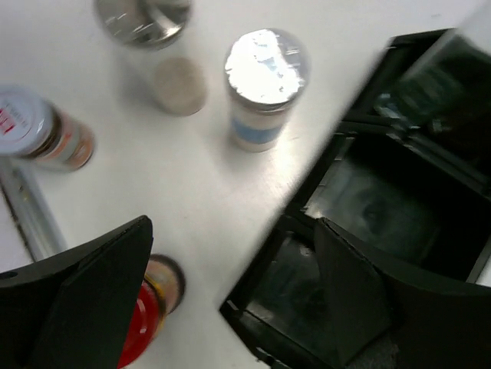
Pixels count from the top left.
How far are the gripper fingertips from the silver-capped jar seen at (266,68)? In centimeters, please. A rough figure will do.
12 cm
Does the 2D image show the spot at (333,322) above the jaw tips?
no
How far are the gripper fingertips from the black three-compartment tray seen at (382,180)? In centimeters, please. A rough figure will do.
26 cm
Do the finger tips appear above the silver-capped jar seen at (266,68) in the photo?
no
